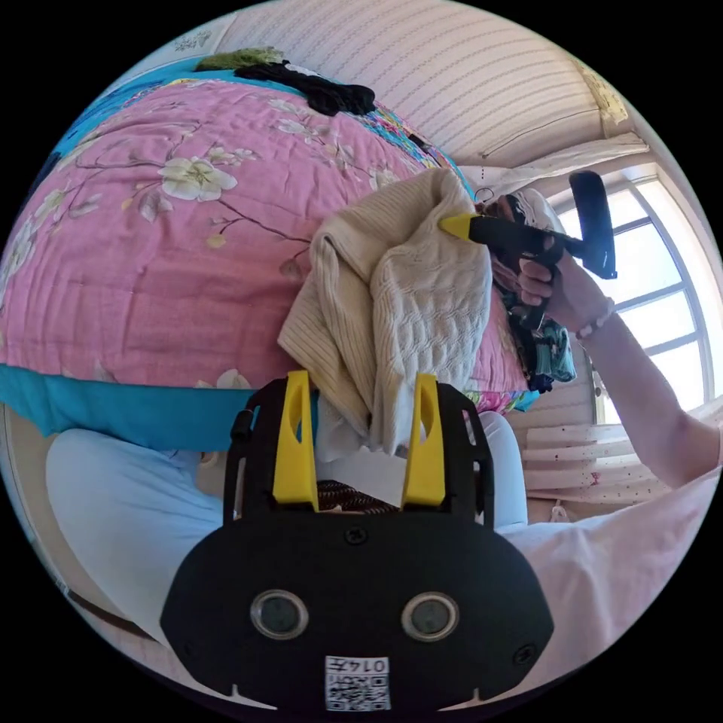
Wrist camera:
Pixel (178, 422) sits 0.13 m from the camera.
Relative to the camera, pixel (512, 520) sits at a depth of 0.24 m.
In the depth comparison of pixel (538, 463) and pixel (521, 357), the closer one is pixel (521, 357).
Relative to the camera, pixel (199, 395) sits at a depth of 0.13 m.
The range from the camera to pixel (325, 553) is 0.04 m.
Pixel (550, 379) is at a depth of 0.59 m.
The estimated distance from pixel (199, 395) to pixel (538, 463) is 1.63 m.
